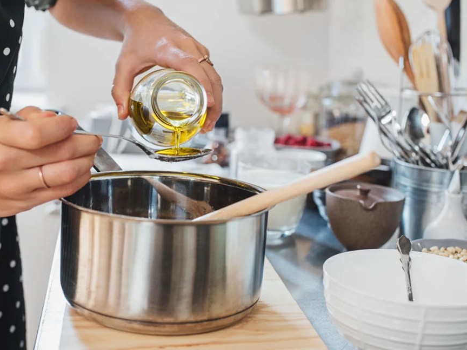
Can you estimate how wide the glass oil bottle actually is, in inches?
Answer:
2.8 in
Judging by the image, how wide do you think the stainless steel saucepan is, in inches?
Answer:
6.3 in
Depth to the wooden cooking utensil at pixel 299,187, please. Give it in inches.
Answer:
30.1 in
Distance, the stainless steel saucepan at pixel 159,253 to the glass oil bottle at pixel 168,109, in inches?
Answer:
8.3 in
